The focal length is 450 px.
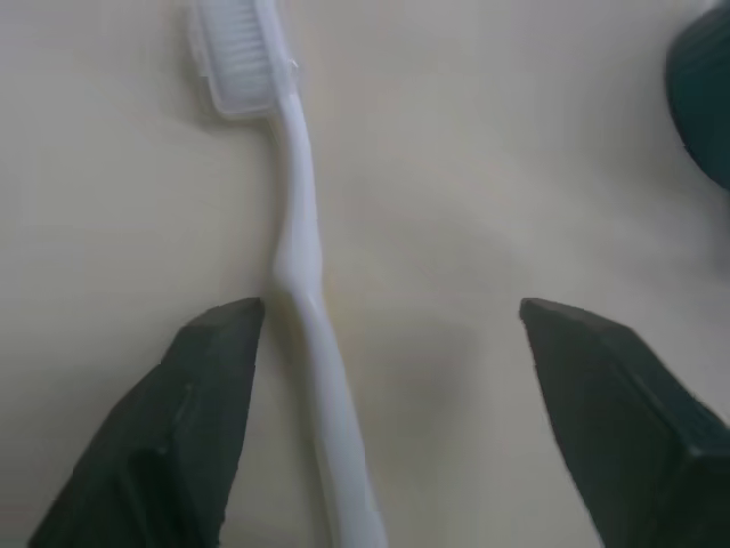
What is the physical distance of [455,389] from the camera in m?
0.11

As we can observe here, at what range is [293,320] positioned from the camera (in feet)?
0.34

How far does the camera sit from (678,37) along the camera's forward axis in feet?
0.54

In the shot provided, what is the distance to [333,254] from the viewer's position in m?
0.11

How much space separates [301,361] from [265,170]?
47mm

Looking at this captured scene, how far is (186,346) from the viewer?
0.233 feet

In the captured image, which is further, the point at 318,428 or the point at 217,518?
the point at 318,428

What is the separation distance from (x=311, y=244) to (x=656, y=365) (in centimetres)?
7.2

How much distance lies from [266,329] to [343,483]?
0.122ft

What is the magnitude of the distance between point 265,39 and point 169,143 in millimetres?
34

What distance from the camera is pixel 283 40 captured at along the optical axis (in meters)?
0.11

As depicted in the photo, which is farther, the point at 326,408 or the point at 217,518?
the point at 326,408

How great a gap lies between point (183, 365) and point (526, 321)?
2.74 inches

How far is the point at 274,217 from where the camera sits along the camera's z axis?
10.8 cm

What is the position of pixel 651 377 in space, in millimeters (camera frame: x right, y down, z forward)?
(41, 15, 63)

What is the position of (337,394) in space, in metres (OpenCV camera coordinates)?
(-0.006, 0.026, 0.099)

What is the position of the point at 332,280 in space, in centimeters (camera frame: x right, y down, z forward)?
(-0.8, 0.1, 10.7)

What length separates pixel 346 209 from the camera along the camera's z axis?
0.365 ft

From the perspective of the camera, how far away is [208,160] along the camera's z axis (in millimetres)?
108

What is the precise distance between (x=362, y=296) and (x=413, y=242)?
20mm
